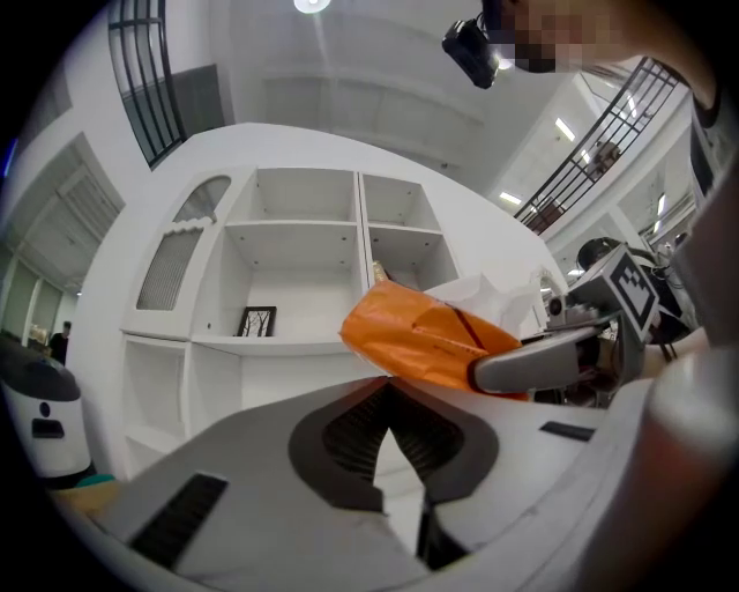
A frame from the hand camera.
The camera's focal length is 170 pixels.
Operator: Does the camera see point [457, 206] at a greater distance than the pack at [426, 342]?
Robot: yes
Operator: Does the camera see point [267, 386] at a greater distance than point [453, 347]?
Robot: yes
Operator: Does the camera see point [280, 394] at a greater distance than point [297, 291]?
Robot: no
Operator: Does the camera see point [338, 156] at a greater distance than point [416, 359]?
Robot: yes
Operator: Roughly how far is point [457, 206] from the pack at [426, 342] in the actual scene in metres? No need to be exact.
Robot: 1.29 meters
Operator: What's the spatial distance between point [280, 394] and point [267, 386] in metres? No need to be exact.
Robot: 0.05 meters
Operator: distance point [453, 347] and point [338, 156]
(Unit: metres) No need to be exact.
Robot: 1.42 meters
